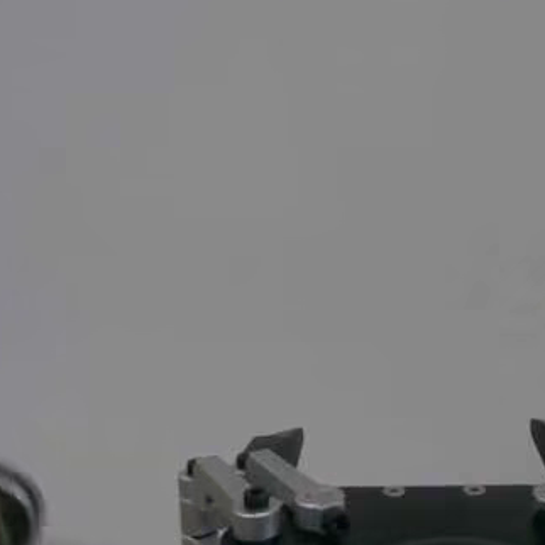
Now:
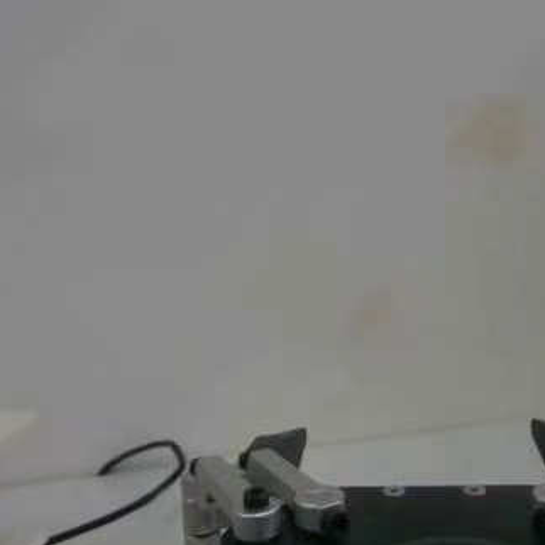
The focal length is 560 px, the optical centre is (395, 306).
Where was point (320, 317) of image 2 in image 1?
[464, 472]
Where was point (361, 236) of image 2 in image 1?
[529, 391]
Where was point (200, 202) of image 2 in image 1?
[355, 322]
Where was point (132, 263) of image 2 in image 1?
[275, 372]
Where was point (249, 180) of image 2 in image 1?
[412, 307]
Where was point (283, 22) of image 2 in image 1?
[481, 140]
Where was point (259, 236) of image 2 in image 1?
[412, 369]
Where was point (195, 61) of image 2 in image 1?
[377, 173]
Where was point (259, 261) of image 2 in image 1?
[407, 397]
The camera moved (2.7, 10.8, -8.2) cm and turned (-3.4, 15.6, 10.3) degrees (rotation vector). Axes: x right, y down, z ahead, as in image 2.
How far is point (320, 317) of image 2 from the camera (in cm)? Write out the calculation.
In image 1: (464, 472)
Lens distortion: small
Corrected for the turn = (464, 472) rotated by (3.4, -15.6, -10.3) degrees = (337, 435)
Disparity in y = 435 - 317 = 118 px
Pixels from centre = 435 - 306 = 129 px
Depth = (focal length × move down - pixels from centre × move ahead) / disparity = (560 × 10.8 - 129 × (-8.2)) / 118 = (6048 - (-1057.8)) / 118 = 7105.8 / 118 = 60.2 cm
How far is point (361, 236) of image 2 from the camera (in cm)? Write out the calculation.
In image 1: (529, 391)
Lens distortion: small
Corrected for the turn = (529, 391) rotated by (3.4, -15.6, -10.3) degrees = (384, 344)
Disparity in y = 344 - 236 = 108 px
Pixels from centre = 344 - 306 = 38 px
Depth = (focal length × move down - pixels from centre × move ahead) / disparity = (560 × 10.8 - 38 × (-8.2)) / 108 = (6048 - (-311.6)) / 108 = 6359.6 / 108 = 58.9 cm
